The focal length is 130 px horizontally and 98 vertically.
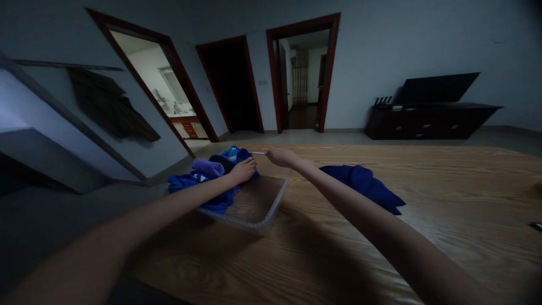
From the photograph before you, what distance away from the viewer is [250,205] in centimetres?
42.2

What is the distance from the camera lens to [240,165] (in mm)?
463

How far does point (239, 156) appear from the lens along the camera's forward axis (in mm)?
483

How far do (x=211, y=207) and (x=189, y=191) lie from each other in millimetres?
115

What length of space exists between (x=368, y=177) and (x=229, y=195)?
0.452 m

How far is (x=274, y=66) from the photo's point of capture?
2039 millimetres

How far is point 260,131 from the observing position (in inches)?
118.15

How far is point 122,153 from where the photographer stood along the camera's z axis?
145.0 centimetres

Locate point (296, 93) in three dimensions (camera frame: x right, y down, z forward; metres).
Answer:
(1.276, -3.495, 5.885)

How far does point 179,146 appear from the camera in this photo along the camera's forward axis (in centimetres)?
207.1

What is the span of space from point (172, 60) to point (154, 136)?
1458mm

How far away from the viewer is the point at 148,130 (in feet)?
4.946

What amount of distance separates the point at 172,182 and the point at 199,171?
0.235ft

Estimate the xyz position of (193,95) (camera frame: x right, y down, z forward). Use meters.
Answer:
(-1.279, -1.277, 2.227)

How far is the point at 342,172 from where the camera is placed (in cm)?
45.5

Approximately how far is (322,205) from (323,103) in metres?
2.418

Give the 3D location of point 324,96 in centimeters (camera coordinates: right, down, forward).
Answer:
(94.1, -120.7, 216.5)
